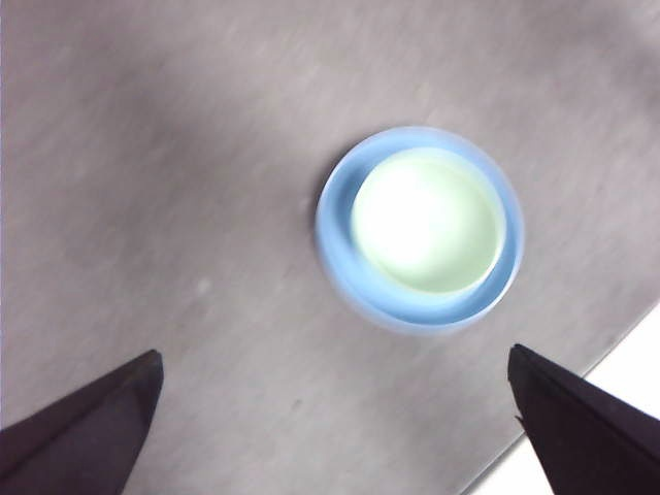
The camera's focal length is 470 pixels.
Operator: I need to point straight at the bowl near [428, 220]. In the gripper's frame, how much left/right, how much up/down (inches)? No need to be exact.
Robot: It's 4 inches to the right and 3 inches down in the gripper's frame.
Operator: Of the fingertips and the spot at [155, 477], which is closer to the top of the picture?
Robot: The fingertips are closer to the top edge than the spot at [155, 477].
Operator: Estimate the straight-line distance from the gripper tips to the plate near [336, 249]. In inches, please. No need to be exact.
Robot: 13 inches from the fingertips.
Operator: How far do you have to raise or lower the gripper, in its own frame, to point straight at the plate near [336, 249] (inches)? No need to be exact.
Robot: Shift 3 inches down.
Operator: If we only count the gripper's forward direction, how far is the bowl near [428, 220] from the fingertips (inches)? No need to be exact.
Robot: 14 inches ahead.
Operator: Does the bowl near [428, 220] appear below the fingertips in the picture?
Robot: No.
